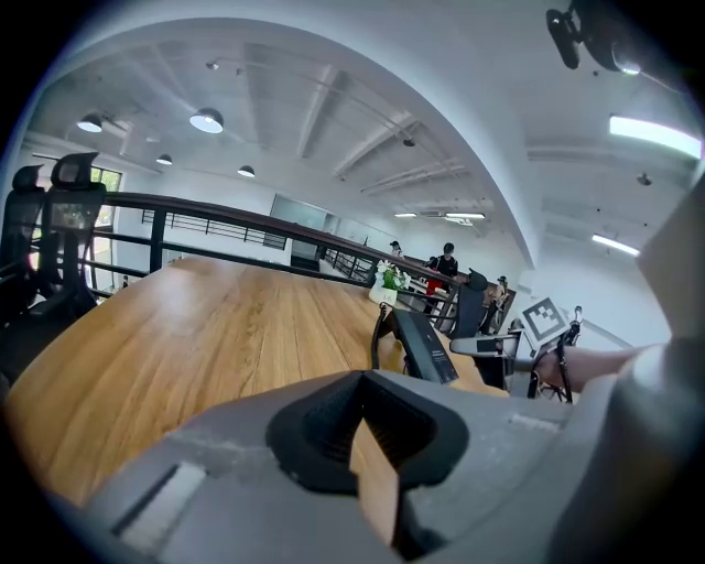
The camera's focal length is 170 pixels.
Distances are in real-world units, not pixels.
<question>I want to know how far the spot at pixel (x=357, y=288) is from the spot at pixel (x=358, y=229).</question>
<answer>5.84 m.</answer>
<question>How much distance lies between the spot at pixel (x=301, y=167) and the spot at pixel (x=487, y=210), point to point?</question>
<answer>6.01 m.</answer>
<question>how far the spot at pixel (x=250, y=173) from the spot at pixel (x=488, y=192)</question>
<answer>5.89 m.</answer>
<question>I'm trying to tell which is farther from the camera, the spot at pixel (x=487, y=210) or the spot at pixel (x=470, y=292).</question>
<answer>The spot at pixel (x=487, y=210).</answer>
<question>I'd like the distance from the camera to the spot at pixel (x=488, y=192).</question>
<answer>1.51 m.</answer>
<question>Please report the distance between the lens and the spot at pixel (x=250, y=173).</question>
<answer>4.00 m.</answer>
